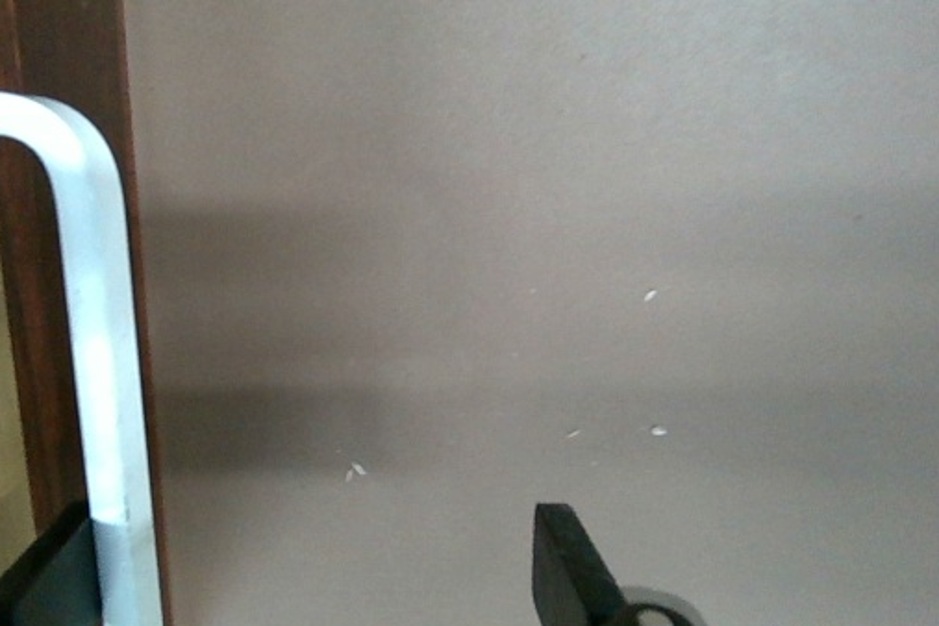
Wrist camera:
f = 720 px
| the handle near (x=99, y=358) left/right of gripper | Left |
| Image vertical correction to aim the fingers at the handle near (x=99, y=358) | Up |
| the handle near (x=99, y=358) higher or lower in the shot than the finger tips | Higher |
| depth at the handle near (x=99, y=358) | 13.0 cm |
